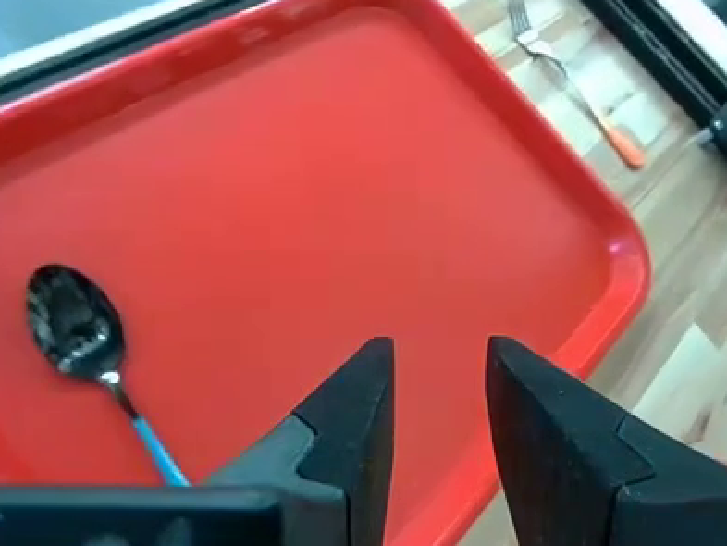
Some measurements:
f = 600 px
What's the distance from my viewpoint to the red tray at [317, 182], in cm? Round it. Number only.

42

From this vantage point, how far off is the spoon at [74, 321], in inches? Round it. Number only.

12

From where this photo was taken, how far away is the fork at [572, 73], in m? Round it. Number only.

0.56

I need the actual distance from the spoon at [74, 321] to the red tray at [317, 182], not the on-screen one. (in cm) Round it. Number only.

18

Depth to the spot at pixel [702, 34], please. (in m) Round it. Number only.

0.66

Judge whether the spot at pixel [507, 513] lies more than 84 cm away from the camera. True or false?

false

